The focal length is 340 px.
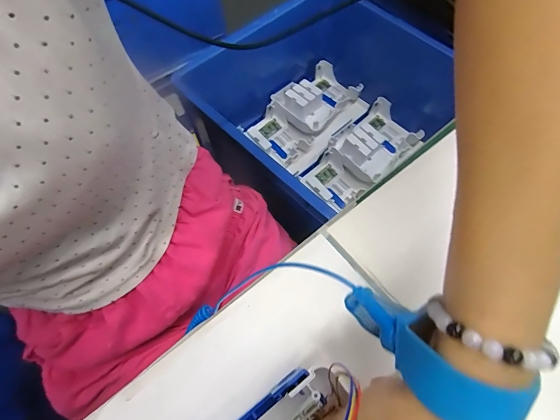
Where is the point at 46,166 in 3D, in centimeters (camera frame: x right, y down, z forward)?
(-13.6, -2.5, 19.9)

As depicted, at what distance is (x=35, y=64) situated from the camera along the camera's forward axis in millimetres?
168

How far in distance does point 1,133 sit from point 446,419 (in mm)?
233

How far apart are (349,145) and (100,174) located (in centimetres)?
55.7

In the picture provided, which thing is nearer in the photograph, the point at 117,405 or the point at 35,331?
the point at 117,405

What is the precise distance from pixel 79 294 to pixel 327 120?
606 mm

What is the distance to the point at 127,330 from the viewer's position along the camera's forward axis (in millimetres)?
353

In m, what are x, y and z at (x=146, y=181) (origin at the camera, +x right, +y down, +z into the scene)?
(-0.120, -0.026, 0.305)

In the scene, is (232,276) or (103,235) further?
(232,276)

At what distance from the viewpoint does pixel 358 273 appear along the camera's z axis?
0.263 meters

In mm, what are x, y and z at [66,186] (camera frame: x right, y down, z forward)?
(-137, -15, 218)

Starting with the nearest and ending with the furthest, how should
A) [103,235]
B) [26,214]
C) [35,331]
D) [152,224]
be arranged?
[26,214]
[103,235]
[152,224]
[35,331]

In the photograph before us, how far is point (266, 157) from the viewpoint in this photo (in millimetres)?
497

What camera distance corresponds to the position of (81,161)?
0.214m

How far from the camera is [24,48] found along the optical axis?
162 mm

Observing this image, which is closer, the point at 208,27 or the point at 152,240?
the point at 152,240

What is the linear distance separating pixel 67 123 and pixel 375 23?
0.679 m

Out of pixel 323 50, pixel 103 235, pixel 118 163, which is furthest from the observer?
pixel 323 50

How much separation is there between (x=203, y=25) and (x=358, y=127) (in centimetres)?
47.5

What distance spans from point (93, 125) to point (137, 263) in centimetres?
17.0

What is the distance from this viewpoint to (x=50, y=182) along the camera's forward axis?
20.7 centimetres

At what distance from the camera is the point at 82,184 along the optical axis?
229 millimetres

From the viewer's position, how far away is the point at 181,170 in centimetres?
37.3
